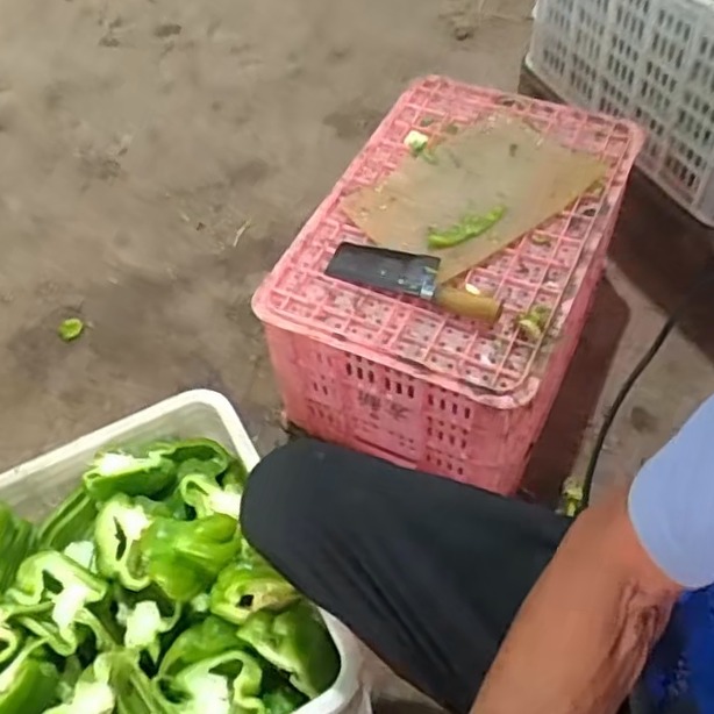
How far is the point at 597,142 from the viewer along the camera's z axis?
0.978 metres

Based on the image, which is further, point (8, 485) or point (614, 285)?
point (614, 285)

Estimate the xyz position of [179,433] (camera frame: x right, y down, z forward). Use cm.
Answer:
(-19.5, 8.4, 79.5)

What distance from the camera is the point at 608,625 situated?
1.269ft

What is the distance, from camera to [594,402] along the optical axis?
105.8cm

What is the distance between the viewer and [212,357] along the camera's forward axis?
1205 millimetres

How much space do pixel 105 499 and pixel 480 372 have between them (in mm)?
399

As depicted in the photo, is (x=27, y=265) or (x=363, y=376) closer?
(x=363, y=376)

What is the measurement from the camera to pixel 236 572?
2.072ft

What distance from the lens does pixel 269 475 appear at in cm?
56.1

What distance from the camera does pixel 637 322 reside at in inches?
45.18

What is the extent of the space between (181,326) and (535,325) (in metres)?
0.658

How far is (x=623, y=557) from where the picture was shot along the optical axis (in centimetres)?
38.9

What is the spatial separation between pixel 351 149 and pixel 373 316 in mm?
718

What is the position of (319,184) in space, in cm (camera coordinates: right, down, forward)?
(-7.9, -36.0, 150.9)

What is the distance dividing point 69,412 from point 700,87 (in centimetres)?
103.5

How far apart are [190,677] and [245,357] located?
622 millimetres

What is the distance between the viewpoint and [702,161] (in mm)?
975

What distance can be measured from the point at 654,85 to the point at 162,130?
96.2 cm

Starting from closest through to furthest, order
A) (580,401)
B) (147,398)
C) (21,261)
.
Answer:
(580,401) < (147,398) < (21,261)

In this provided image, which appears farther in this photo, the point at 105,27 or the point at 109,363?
the point at 105,27

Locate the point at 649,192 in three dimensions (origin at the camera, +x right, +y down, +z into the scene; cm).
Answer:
(45.3, -25.5, 112.3)

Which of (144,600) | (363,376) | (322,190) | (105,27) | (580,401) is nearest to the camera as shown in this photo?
(144,600)
